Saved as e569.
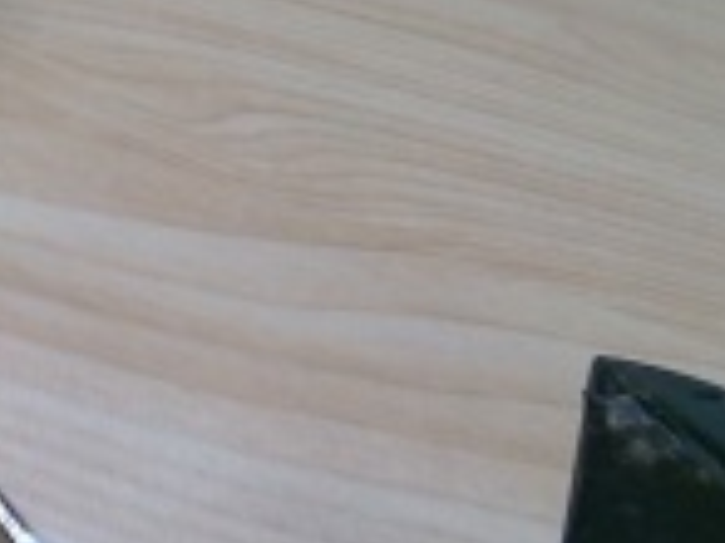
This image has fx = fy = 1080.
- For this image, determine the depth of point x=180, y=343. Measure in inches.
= 6.8
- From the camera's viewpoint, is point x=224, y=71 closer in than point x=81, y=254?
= no
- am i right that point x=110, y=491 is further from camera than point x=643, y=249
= no
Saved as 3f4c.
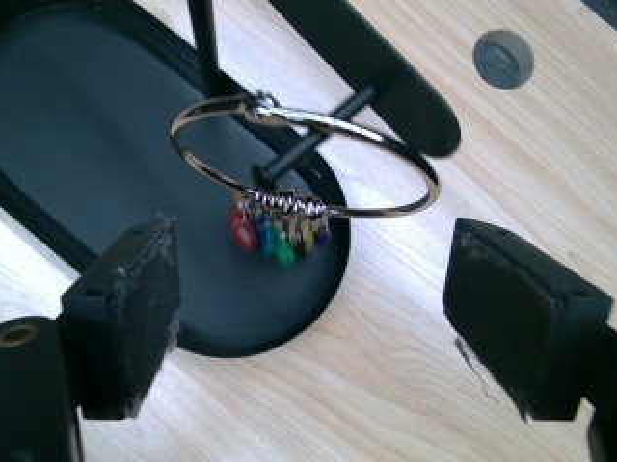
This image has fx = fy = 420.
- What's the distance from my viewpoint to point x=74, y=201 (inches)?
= 10.8
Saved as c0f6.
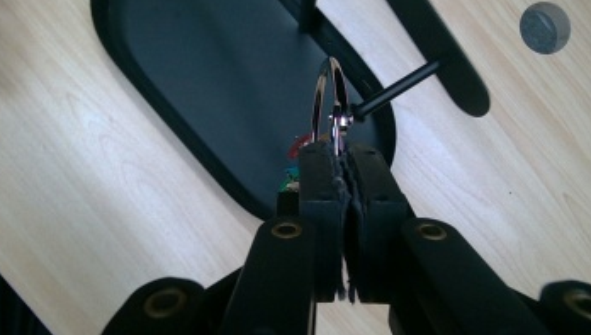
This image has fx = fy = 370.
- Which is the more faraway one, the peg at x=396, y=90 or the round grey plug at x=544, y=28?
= round grey plug
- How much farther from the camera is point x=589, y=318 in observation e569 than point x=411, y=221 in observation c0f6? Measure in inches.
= 4.9
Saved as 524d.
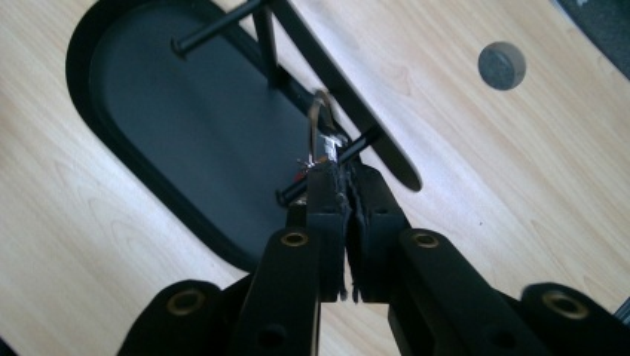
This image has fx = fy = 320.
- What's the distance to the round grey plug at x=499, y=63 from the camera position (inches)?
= 12.7
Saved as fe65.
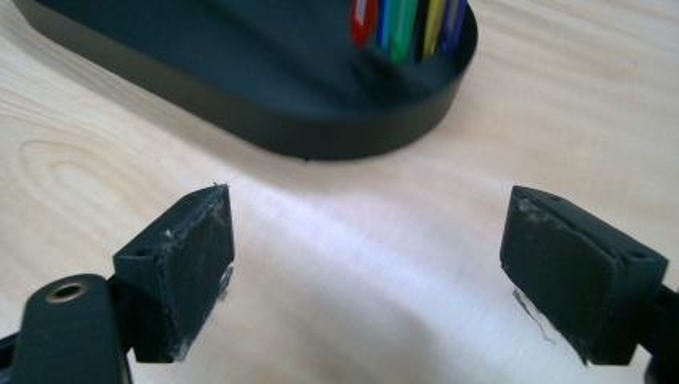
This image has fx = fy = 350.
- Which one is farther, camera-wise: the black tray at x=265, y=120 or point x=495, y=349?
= black tray at x=265, y=120
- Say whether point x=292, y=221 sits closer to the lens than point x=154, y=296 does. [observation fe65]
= no
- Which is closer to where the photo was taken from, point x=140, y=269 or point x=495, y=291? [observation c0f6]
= point x=495, y=291
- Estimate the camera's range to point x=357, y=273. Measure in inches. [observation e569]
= 7.6
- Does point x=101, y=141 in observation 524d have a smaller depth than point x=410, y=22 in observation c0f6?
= no
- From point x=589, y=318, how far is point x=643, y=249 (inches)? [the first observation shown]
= 1.0
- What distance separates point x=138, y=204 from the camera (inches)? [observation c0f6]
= 12.8
